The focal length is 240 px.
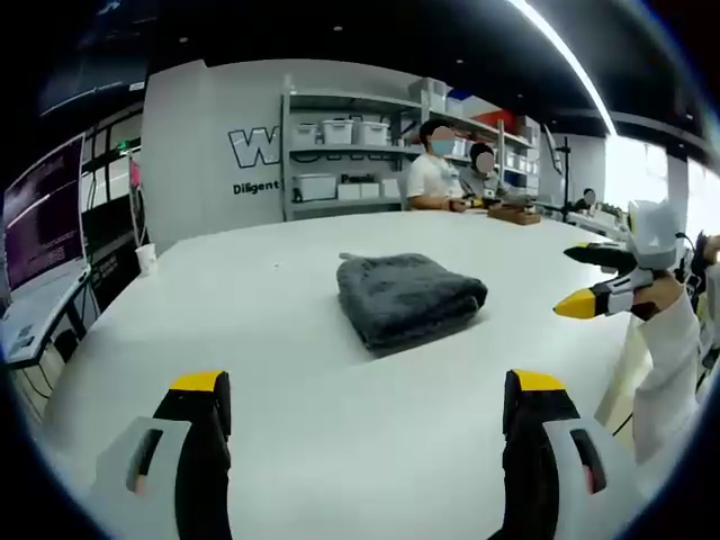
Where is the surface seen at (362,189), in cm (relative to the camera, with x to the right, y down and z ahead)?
(-2.7, -88.5, 253.4)

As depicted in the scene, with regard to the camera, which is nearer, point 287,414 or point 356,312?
point 287,414

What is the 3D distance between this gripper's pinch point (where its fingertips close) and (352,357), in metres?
0.156

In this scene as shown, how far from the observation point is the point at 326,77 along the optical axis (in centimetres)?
222.3

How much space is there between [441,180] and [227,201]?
221.4 cm

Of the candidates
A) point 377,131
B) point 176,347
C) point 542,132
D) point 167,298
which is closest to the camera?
point 176,347

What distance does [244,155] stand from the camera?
220.2 centimetres

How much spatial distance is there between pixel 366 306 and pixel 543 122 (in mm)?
6345

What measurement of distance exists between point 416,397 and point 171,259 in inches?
34.15

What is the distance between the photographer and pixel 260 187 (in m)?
2.409

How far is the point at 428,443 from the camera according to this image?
159 millimetres

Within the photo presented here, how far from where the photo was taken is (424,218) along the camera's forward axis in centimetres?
112.0

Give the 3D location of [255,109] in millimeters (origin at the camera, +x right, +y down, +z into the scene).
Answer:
(-1238, -1815, 2048)

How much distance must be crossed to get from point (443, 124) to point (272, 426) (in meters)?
1.860

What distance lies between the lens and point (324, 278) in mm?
480

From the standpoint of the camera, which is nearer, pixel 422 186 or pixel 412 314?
pixel 412 314

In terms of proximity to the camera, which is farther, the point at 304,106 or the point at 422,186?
the point at 304,106

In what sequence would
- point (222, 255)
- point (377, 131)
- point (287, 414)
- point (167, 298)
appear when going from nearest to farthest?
1. point (287, 414)
2. point (167, 298)
3. point (222, 255)
4. point (377, 131)

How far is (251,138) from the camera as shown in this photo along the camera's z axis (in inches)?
85.18

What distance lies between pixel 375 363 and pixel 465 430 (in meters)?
0.128

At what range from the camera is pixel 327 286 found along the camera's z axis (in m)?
0.446

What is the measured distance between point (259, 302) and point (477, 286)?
355 mm

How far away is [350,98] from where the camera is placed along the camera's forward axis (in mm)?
1971

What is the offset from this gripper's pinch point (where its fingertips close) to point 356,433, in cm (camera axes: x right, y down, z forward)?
(-0.5, 9.3, 5.0)

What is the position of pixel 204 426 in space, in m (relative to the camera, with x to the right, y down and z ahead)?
(-0.063, 0.062, 0.062)

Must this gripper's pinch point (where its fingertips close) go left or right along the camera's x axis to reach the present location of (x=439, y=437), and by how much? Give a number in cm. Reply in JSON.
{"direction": "right", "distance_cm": 6.7}

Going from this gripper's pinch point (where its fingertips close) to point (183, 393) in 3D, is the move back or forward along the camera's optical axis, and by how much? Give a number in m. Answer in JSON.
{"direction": "back", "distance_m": 0.048}
